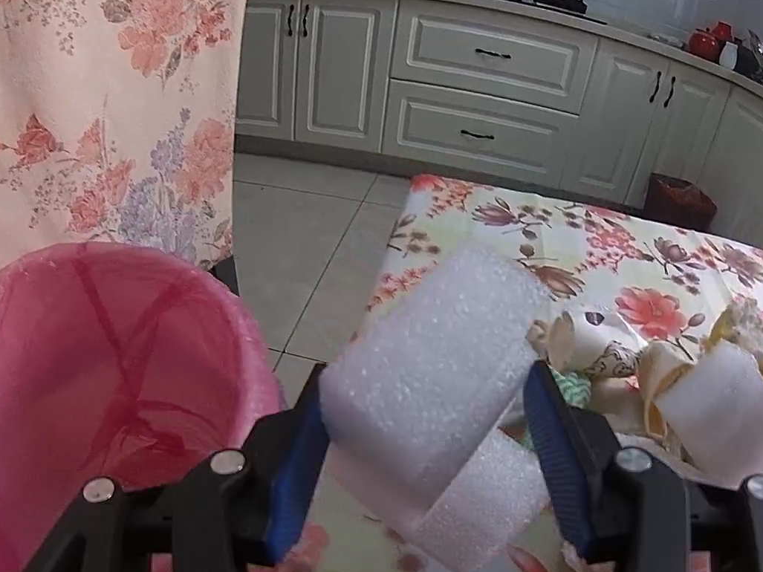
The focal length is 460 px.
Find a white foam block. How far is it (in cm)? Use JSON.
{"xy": [414, 394], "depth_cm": 10.5}
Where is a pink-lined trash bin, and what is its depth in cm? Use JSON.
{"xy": [88, 361], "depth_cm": 27.8}
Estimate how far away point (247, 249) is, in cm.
139.0
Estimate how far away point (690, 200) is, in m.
1.522
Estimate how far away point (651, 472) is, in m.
0.069
